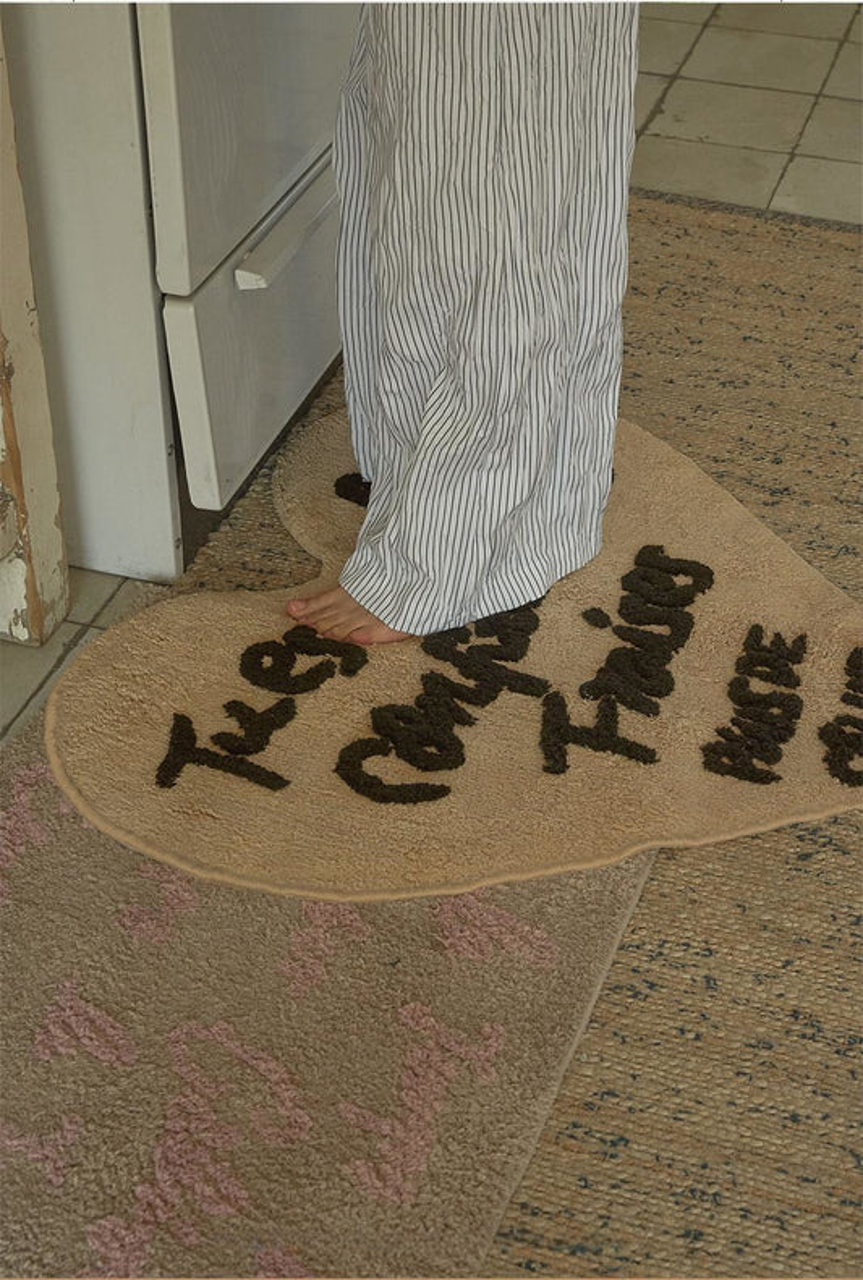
est. length of the beige floor tile at pixel <732, 115> ... 0.20 m
farther one between the beige floor tile at pixel <732, 115> and the refrigerator door handle ... the beige floor tile
